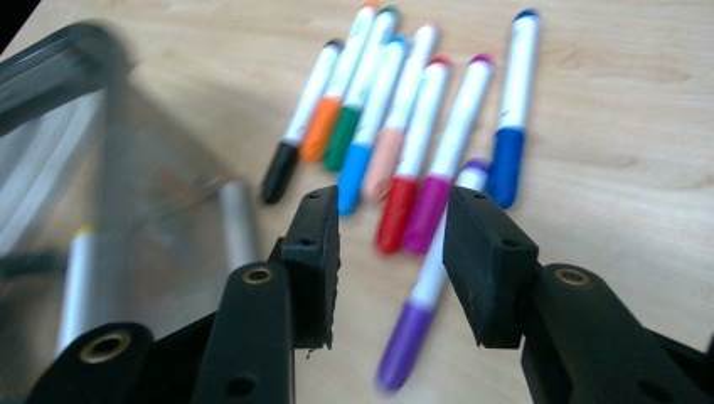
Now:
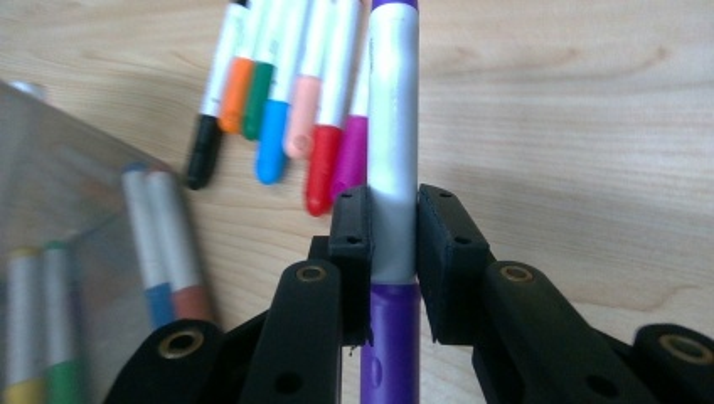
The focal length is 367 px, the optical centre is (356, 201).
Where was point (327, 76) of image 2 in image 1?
[412, 131]
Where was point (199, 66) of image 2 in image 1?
[284, 90]
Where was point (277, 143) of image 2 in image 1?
[355, 182]
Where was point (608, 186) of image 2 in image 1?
[651, 281]
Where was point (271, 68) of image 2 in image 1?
[359, 112]
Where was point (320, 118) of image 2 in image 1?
[401, 168]
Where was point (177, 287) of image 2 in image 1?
hidden
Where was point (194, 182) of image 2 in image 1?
[269, 197]
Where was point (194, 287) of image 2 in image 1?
hidden
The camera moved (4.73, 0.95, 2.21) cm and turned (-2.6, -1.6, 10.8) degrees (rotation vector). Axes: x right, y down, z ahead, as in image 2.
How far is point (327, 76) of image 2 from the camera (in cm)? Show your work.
Match in image 1: (412, 131)
Lens distortion: small
With the camera's turn undone = (412, 131) rotated by (2.6, 1.6, -10.8) degrees = (407, 103)
Shift in x = 407 - 327 = 80 px
Pixels from centre = 407 - 356 = 51 px
Depth = (focal length × move right - pixels from centre × move ahead) / shift = (367 × 4.73 - 51 × 2.21) / 80 = (1735.91 - 112.71) / 80 = 1623.2 / 80 = 20.3 cm
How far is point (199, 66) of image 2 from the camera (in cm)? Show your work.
Match in image 1: (284, 90)
Lens distortion: small
With the camera's turn undone = (284, 90) rotated by (2.6, 1.6, -10.8) degrees = (272, 87)
Shift in x = 272 - 199 = 73 px
Pixels from centre = 272 - 356 = -84 px
Depth = (focal length × move right - pixels from centre × move ahead) / shift = (367 × 4.73 - (-84) × 2.21) / 73 = (1735.91 - (-185.64)) / 73 = 1921.55 / 73 = 26.3 cm
